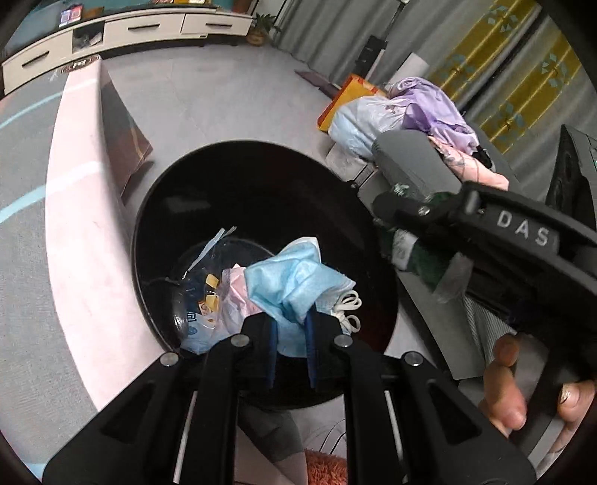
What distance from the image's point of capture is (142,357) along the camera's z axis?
99 mm

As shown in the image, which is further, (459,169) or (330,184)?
(459,169)

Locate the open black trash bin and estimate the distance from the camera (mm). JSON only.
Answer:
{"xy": [179, 209], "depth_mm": 179}

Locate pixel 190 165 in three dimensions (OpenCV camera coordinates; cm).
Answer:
(-7.9, -6.0, 16.3)

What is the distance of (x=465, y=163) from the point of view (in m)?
0.508

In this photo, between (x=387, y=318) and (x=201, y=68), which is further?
(x=201, y=68)

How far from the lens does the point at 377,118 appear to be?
0.718 meters

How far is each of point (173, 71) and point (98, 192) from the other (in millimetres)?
1375

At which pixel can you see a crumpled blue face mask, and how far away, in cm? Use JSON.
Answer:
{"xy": [295, 287], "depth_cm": 10.8}

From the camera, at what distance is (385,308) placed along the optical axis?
198mm

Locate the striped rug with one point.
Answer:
[75, 224]

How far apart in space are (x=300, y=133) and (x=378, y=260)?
0.972 metres

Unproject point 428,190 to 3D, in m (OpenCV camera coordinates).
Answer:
(0.327, -0.119, 0.466)

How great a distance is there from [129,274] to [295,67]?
7.139 feet

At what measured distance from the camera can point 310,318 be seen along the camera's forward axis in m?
0.096

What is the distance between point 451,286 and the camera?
8.8cm

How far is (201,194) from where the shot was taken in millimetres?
198

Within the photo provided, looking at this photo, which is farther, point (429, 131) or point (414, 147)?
point (429, 131)

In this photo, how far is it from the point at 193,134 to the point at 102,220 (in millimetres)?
789

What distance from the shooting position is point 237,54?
137.0 centimetres
